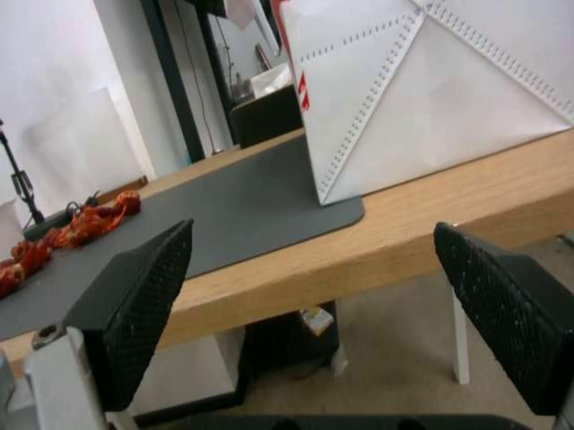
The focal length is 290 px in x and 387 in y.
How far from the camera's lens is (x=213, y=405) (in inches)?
46.81

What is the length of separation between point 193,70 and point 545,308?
4.591ft

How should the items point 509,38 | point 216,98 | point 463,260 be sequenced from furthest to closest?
point 216,98 → point 509,38 → point 463,260

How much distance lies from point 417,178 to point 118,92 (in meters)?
0.903

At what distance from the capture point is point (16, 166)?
0.815 metres

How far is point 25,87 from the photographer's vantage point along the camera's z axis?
859mm

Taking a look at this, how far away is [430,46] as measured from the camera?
0.214m

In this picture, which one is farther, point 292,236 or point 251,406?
point 251,406

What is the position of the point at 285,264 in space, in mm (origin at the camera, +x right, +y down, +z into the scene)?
(-2, 26, 210)

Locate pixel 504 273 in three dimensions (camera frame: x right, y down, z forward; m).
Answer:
(0.063, 0.012, 0.084)

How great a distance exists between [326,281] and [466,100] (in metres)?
0.152

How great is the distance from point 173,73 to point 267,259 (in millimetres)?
904

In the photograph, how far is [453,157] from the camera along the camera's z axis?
23.5cm

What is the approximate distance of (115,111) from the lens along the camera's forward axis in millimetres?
835

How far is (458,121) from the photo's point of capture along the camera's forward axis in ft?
0.742

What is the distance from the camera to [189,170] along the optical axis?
0.807 meters

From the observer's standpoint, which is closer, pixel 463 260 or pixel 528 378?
pixel 528 378

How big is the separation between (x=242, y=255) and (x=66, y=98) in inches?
36.69

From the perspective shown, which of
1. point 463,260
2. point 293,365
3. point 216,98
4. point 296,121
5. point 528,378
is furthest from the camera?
point 216,98

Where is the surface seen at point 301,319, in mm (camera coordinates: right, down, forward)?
(60, 338, 1281)

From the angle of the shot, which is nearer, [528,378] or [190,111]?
[528,378]

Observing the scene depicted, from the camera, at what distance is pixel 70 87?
85.4cm

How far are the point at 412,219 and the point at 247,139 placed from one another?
605mm
